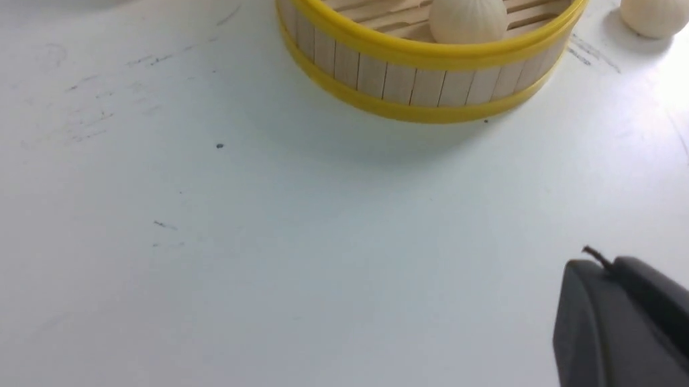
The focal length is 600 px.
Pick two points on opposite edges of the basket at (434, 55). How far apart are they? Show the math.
Real size ~ 20.4 cm
Opposite edges: (277, 14), (581, 14)
Apparent size = 581 - 277 = 304 px
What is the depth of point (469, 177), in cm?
39.0
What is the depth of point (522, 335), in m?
0.331
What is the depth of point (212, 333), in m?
0.319
